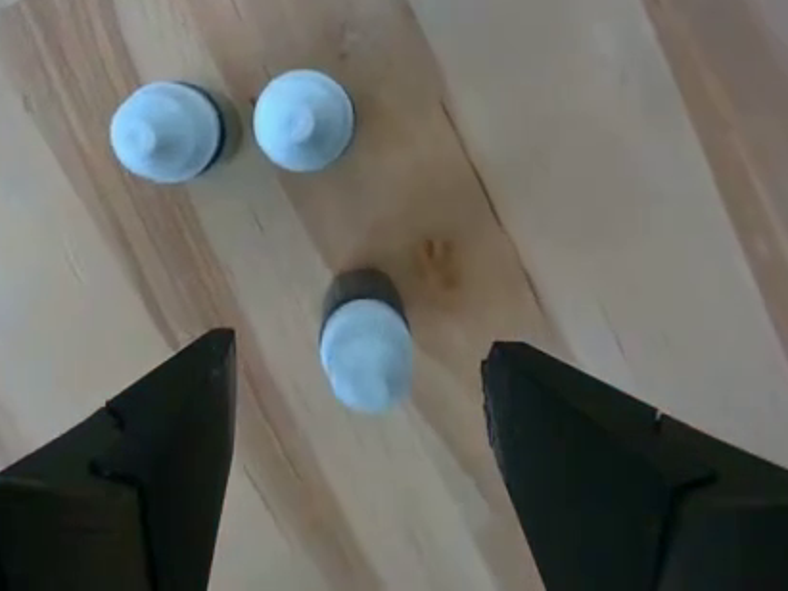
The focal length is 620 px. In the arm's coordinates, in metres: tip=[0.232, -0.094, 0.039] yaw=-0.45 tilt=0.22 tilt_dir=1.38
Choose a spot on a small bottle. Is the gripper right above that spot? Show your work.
Small bottle: pixel (165, 127)
Spot straight below the gripper: (367, 359)
Error right in the image ≈ -0.033 m
Error up in the image ≈ 0.041 m
Image right, in the arm's axes = (cos(yaw), sin(yaw)) = (cos(-0.45), sin(-0.45)) = (0.900, -0.435)
Image up, in the arm's axes = (-sin(yaw), cos(yaw)) = (0.435, 0.900)
Move = error right · image right + error up · image up = -0.033 · (0.900, -0.435) + 0.041 · (0.435, 0.900) = (-0.012, 0.051) m
Target = tip + move = (0.232, -0.094) + (-0.012, 0.051) = (0.220, -0.043) m
Length of the move = √((-0.012)² + 0.051²) = 0.052 m
Lined up (within 0.02 m)? 0.052 ≥ 0.02, so no
